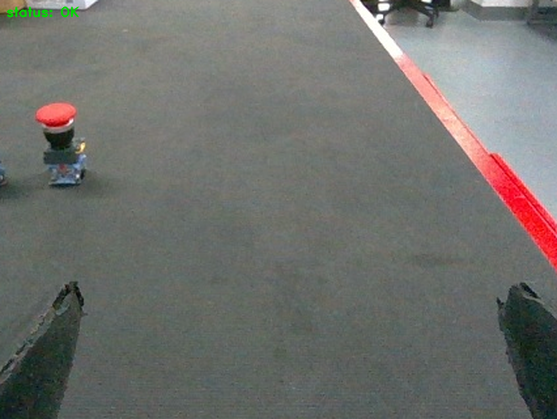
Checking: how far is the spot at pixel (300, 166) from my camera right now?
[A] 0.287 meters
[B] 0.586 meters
[B]
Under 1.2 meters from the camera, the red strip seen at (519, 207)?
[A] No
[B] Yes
[B]
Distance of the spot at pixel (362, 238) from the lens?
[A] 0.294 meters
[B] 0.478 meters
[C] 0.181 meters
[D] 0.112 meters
[B]
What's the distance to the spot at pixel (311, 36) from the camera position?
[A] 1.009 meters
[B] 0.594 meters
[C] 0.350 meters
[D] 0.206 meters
[A]
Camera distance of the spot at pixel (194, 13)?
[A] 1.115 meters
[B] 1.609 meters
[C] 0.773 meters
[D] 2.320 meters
[A]
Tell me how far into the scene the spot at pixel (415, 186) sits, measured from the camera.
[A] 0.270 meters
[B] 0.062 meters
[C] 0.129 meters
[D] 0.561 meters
[D]
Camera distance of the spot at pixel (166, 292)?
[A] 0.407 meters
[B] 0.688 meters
[A]
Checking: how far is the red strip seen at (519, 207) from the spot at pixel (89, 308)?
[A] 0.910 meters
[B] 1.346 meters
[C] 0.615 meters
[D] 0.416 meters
[D]
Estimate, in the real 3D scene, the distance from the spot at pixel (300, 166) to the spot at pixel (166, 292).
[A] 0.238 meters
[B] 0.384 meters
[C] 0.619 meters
[A]
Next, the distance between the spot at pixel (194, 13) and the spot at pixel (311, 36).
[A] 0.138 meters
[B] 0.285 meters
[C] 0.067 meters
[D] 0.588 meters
[B]
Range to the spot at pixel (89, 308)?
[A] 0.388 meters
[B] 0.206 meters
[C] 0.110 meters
[A]
